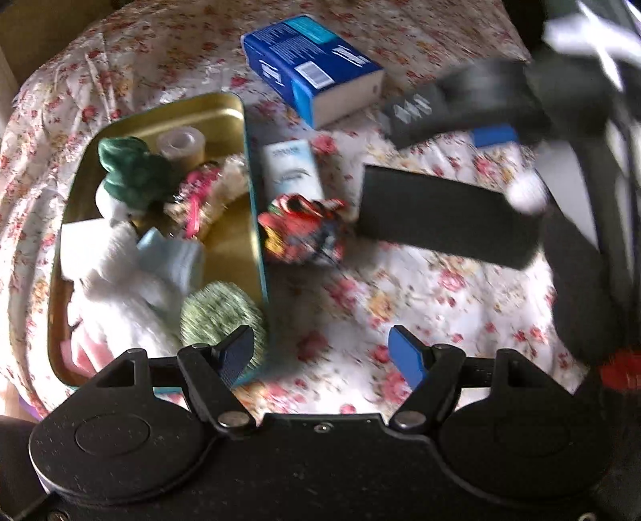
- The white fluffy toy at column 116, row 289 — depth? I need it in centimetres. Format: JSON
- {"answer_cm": 15.7}
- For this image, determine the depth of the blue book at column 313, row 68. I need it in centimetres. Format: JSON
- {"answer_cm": 25.5}
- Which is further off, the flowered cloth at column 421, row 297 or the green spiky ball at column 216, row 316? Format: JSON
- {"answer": "flowered cloth"}
